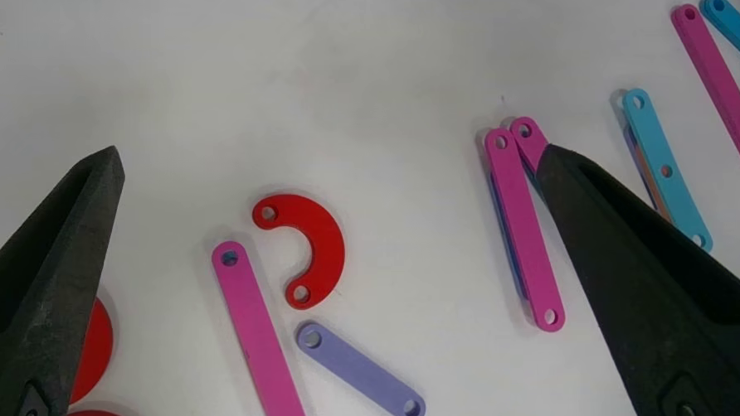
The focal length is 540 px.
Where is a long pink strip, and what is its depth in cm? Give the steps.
Position in the image: (502, 150)
Edge pixels: (494, 129), (551, 331)
Size in pixels = √((551 - 494)² + (331 - 129)²) = 210 px
Actual size ≈ 13.0 cm
Distance from the camera = focal length × actual size / size in pixels = 540 × 13.0 / 210 = 33.4 cm
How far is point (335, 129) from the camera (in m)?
0.334
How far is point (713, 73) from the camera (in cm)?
38.1
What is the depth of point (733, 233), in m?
0.370
